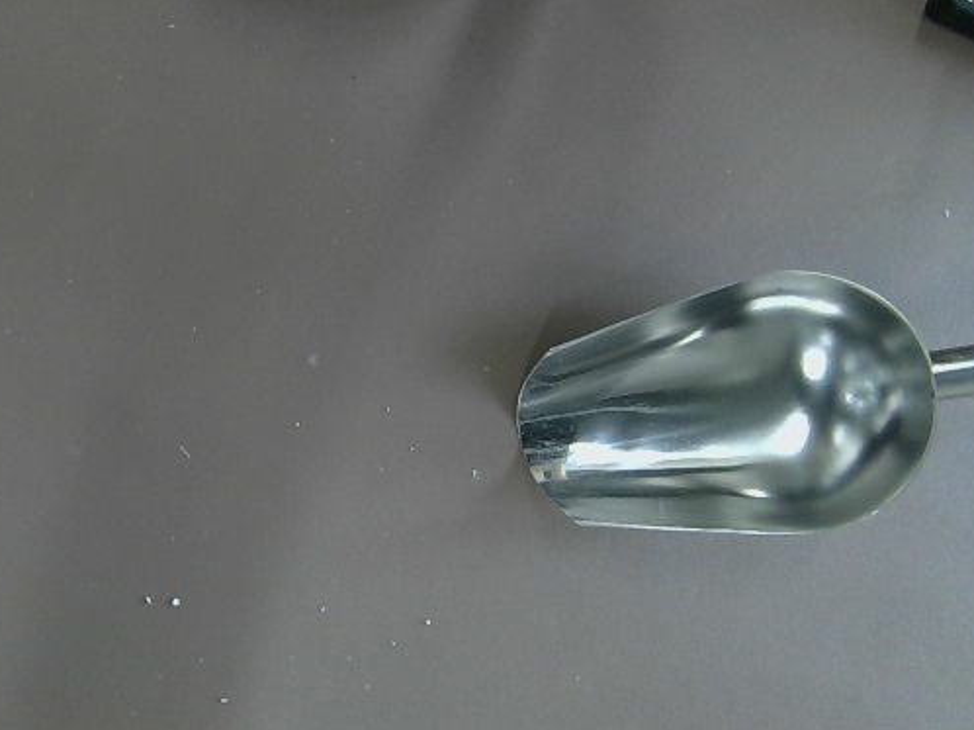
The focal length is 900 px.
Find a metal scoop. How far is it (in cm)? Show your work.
Location: (761, 404)
Edges: (519, 402), (933, 402)
Apparent span = 933 - 519 = 414 px
Real span ≈ 15.1 cm
Depth = focal length * real span / apparent span = 900 * 15.1 / 414 = 32.8 cm
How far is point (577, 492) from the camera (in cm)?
36.0
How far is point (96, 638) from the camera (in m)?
0.364
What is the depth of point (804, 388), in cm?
33.7
